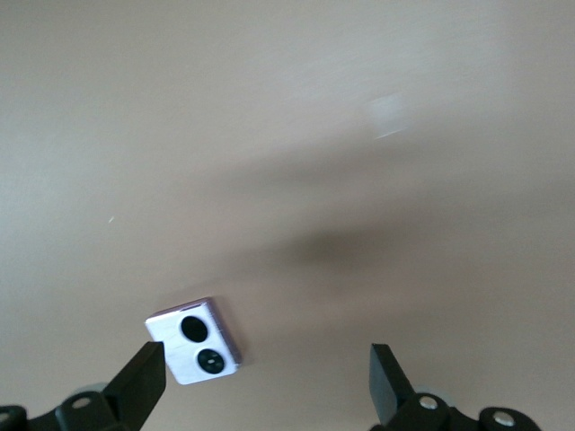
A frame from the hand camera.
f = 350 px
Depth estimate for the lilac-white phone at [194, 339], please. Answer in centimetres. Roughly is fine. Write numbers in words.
thirty-five centimetres

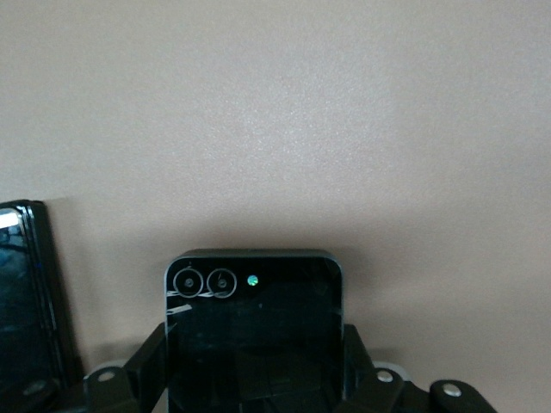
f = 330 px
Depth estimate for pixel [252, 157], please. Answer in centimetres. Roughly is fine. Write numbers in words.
fourteen centimetres

